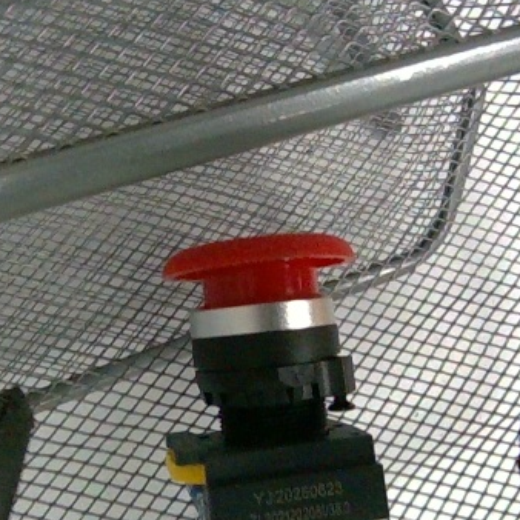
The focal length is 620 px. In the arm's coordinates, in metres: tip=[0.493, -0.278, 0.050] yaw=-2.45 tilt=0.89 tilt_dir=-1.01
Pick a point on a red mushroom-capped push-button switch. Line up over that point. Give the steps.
Red mushroom-capped push-button switch: pixel (273, 351)
Where the gripper would land: (246, 405)
Gap right in the picture ≈ 0.005 m
Gap up in the picture ≈ 0.009 m
Picture right, in the arm's axes = (cos(yaw), sin(yaw)) = (cos(-2.45), sin(-2.45)) = (-0.770, -0.638)
Picture up, in the arm's axes = (-sin(yaw), cos(yaw)) = (0.638, -0.770)
Move = gap right · picture right + gap up · picture up = 0.005 · (-0.770, -0.638) + 0.009 · (0.638, -0.770) = (0.002, -0.010) m
New position = tip + move = (0.493, -0.278) + (0.002, -0.010) = (0.495, -0.288) m
Distance to move = √(0.002² + (-0.010)²) = 0.010 m
Lined up already (within 0.02 m)? 0.010 < 0.02, so yes
